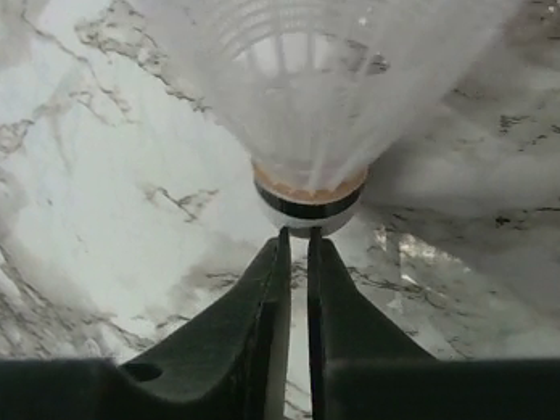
Measured from the camera, the closer of the spot at column 103, row 111 and the spot at column 271, row 145 is the spot at column 271, row 145.
The range from the camera to the spot at column 74, row 200 is 9.7 in.
From where the picture was taken, the spot at column 507, row 253 is about 5.5 in away.
